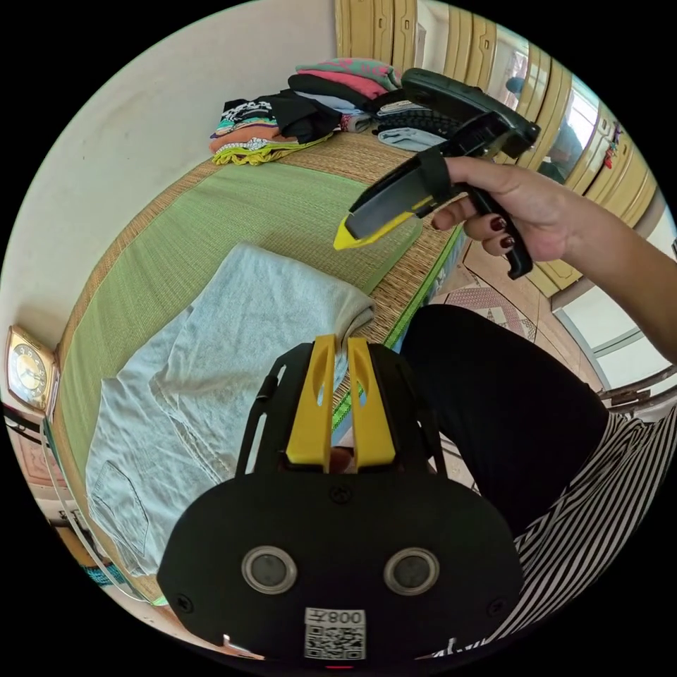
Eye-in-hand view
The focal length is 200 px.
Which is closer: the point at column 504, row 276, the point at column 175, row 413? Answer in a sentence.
Of the point at column 504, row 276 and the point at column 175, row 413, the camera is closer to the point at column 175, row 413.
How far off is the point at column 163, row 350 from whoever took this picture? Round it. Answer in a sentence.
From where the picture was taken, the point at column 163, row 350 is about 28 cm away.
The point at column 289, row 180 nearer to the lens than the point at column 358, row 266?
No
